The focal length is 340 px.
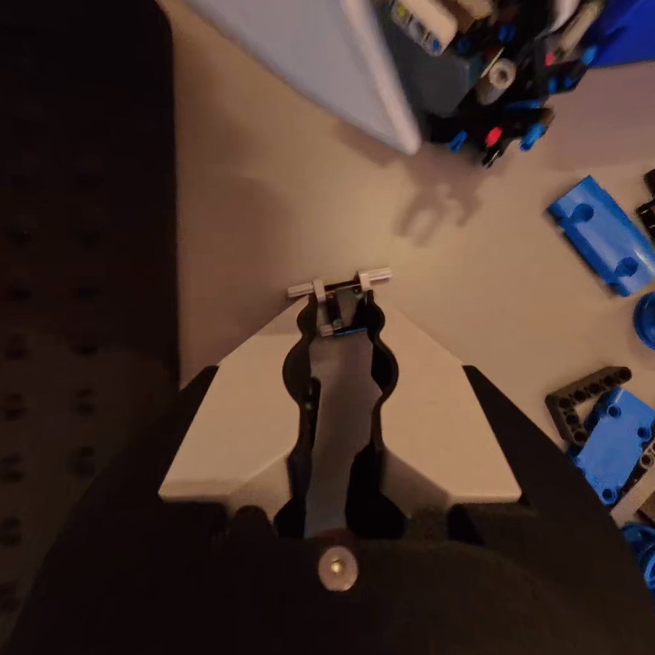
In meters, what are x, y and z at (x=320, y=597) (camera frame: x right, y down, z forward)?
(-0.001, 0.037, 0.046)

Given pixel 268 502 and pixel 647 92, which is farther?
pixel 647 92

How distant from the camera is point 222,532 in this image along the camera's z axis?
2.48 inches

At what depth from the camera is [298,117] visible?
165 millimetres

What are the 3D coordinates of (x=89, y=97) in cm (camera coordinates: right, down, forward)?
(-9.6, -9.4, 14.5)

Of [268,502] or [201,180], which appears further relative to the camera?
[201,180]

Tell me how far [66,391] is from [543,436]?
0.507 ft

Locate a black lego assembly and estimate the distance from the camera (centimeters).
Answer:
[495, 120], 13.8 centimeters

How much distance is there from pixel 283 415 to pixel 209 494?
2.2 centimetres

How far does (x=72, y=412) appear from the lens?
131 millimetres

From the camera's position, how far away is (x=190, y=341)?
0.153 meters

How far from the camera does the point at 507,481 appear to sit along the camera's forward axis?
64mm

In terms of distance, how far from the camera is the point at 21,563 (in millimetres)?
123

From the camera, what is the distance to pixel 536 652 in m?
0.040

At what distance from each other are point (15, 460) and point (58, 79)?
0.488 ft

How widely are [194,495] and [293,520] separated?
0.097m

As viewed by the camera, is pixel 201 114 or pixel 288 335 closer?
pixel 288 335

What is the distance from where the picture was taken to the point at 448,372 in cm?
9.0
